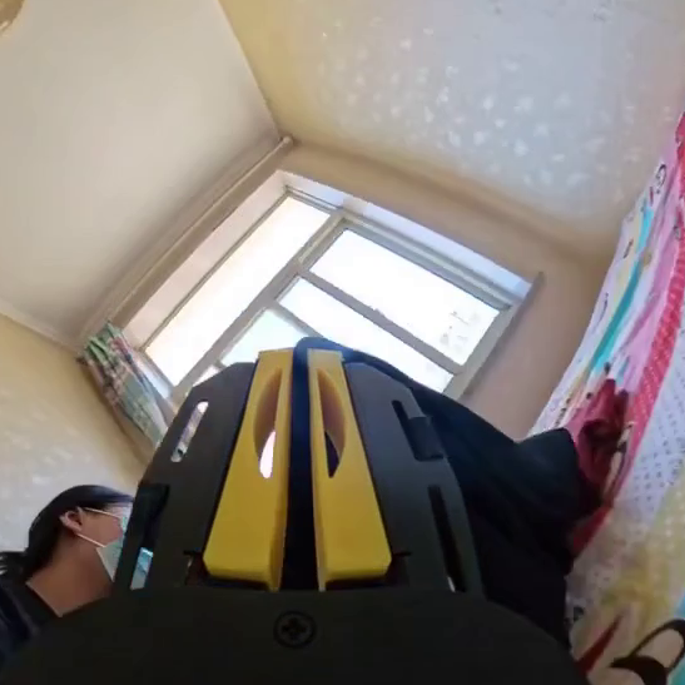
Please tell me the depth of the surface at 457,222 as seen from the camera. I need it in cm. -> The surface at 457,222 sits about 205.5 cm away.
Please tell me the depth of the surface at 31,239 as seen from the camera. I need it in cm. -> The surface at 31,239 sits about 169.7 cm away.
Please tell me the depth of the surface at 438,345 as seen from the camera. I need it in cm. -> The surface at 438,345 sits about 205.8 cm away.
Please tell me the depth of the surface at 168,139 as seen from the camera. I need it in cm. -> The surface at 168,139 sits about 210.2 cm away.
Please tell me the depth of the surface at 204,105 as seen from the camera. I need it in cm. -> The surface at 204,105 sits about 214.3 cm away.
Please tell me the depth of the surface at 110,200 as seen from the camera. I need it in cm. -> The surface at 110,200 sits about 203.2 cm away.
